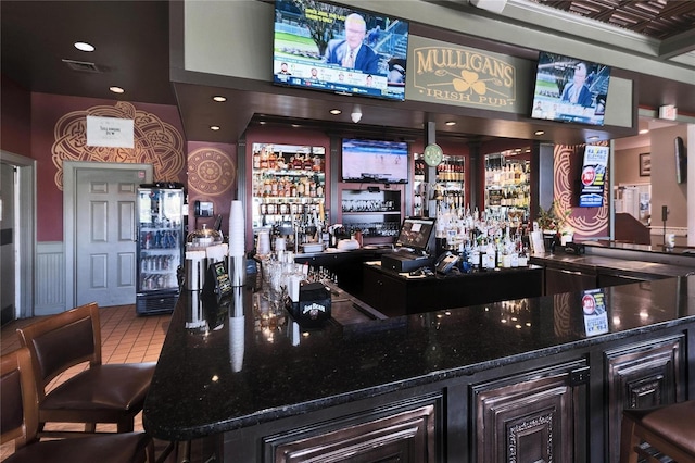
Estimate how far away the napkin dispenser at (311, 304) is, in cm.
163.3
